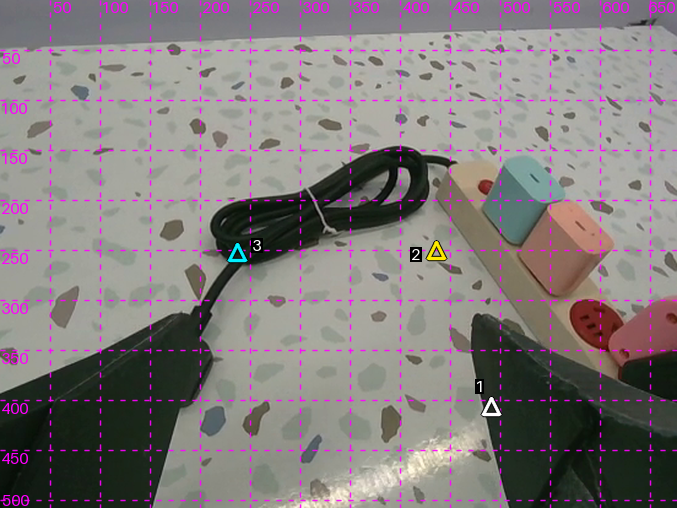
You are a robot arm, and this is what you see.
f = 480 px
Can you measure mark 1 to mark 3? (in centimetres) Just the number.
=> 21.6
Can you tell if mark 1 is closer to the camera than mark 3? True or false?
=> True
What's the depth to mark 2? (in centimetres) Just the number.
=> 35.2
